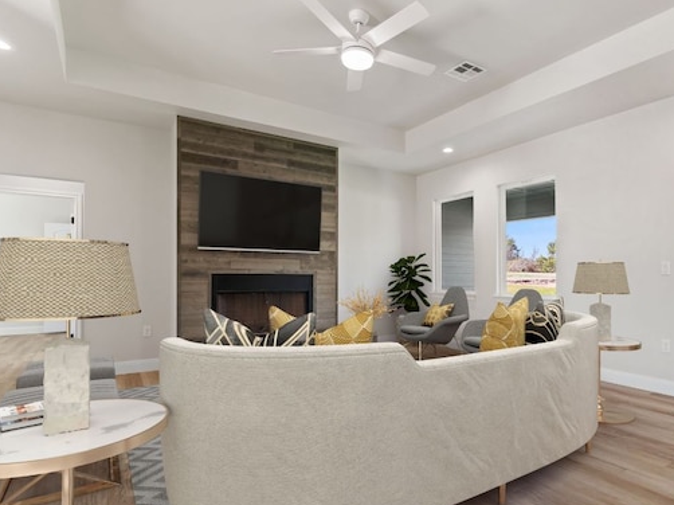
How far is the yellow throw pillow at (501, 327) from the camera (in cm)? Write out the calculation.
Edge pixels: (501, 302), (501, 349)
True span: about 25.9 cm
Span in the image = 349 - 302 = 47 px
Focal length: about 440 px
Distance = focal length * true span / span in the image = 440 * 25.9 / 47 = 242.5 cm
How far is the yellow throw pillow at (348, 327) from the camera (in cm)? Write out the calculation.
Edge pixels: (314, 336), (374, 333)
True span: about 26.0 cm
Span in the image = sqrt((374 - 314)^2 + (336 - 333)^2) = 60 px
Distance = focal length * true span / span in the image = 440 * 26.0 / 60 = 190.7 cm
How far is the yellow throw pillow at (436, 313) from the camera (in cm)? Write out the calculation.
Edge pixels: (422, 323), (454, 304)
True span: about 43.7 cm
Span in the image = sqrt((454 - 422)^2 + (323 - 304)^2) = 37 px
Distance = focal length * true span / span in the image = 440 * 43.7 / 37 = 519.7 cm
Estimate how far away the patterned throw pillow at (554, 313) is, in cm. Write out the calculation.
Edge pixels: (551, 300), (558, 330)
True span: about 19.0 cm
Span in the image = sqrt((558 - 551)^2 + (330 - 300)^2) = 31 px
Distance = focal length * true span / span in the image = 440 * 19.0 / 31 = 269.7 cm
